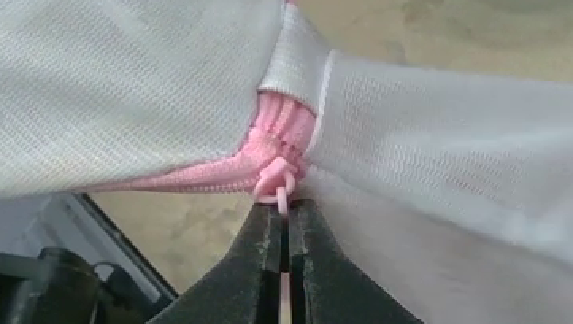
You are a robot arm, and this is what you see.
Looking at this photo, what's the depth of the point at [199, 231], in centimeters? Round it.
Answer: ~60 centimeters
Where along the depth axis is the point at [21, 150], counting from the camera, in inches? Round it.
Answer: ~6 inches
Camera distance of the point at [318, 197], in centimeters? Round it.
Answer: ~14 centimeters
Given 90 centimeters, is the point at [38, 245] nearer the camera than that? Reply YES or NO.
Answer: YES
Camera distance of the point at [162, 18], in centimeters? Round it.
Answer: ~14 centimeters
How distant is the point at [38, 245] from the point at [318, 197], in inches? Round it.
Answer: ~27 inches
